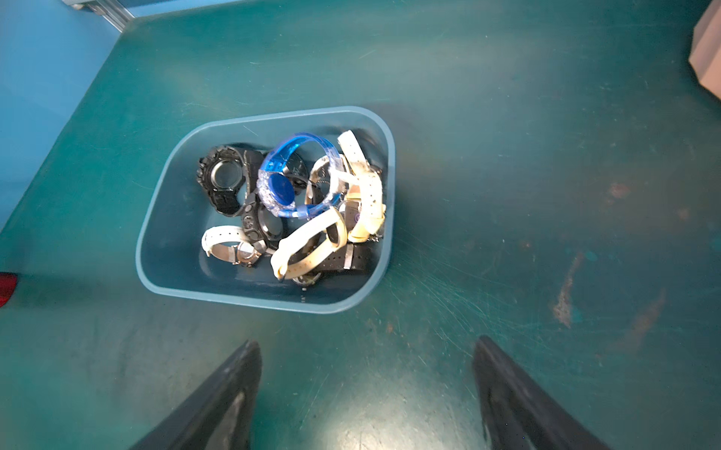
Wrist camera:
[request] In a left-right flipped copy of this image, is the watch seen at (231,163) to the right or left of the gripper?
[reply] Right.
[request] Coming at the watch from the side opposite the gripper: is that from the right or left in the image?
[reply] Left.
